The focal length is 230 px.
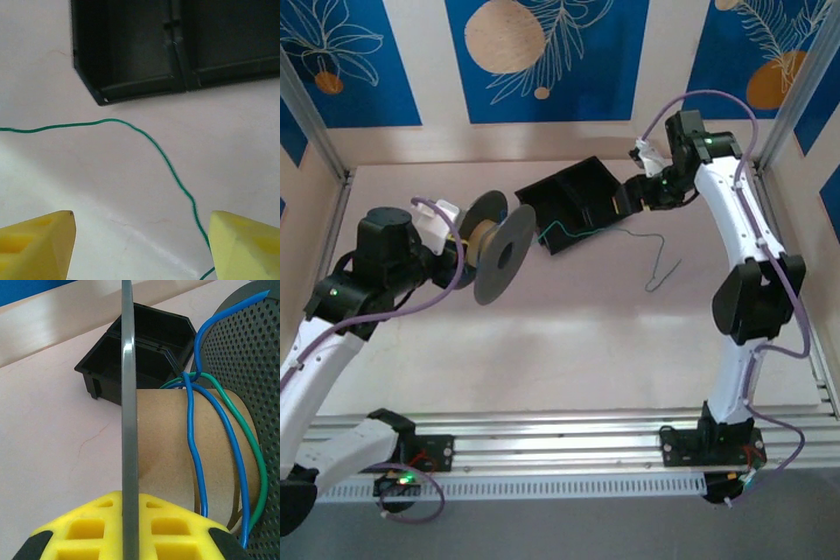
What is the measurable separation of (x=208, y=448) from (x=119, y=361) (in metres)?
0.443

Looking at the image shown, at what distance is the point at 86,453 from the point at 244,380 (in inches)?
13.42

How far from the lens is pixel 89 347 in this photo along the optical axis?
569 millimetres

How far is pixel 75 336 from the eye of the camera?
0.599 meters

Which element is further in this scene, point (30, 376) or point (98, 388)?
point (30, 376)

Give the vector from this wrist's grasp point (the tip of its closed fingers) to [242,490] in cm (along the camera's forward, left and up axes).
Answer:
(1.9, -5.3, 0.1)

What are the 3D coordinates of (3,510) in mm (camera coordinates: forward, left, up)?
(364, 225, -150)

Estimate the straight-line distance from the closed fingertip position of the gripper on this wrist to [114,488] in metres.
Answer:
0.308

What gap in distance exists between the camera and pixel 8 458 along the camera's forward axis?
412 millimetres

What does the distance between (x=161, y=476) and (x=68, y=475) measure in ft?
1.078

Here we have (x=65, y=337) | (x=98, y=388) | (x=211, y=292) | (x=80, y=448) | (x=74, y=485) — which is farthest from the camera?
(x=211, y=292)

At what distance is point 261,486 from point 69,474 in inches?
13.62

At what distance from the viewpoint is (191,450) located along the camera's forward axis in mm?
111

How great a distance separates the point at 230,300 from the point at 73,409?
0.390m

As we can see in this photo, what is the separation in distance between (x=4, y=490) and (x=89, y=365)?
0.278 metres

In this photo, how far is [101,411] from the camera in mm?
469

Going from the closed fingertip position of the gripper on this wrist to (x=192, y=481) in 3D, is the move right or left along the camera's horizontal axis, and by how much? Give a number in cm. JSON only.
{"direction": "right", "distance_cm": 2.9}

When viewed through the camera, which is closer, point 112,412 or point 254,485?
point 254,485

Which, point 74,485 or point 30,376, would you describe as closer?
point 74,485

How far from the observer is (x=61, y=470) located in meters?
0.403

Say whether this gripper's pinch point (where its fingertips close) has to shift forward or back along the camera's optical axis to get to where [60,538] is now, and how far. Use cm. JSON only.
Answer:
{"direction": "back", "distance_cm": 3.4}

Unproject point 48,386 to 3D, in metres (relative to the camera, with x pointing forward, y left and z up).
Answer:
(0.504, 0.205, 0.077)

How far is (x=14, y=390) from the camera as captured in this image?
1.626ft

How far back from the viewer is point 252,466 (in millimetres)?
117

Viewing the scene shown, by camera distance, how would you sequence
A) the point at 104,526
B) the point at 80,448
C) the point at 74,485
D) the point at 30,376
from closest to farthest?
the point at 104,526 < the point at 74,485 < the point at 80,448 < the point at 30,376

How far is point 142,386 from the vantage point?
50.5 cm

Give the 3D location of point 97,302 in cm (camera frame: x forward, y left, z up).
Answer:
(56.7, 10.8, 29.5)
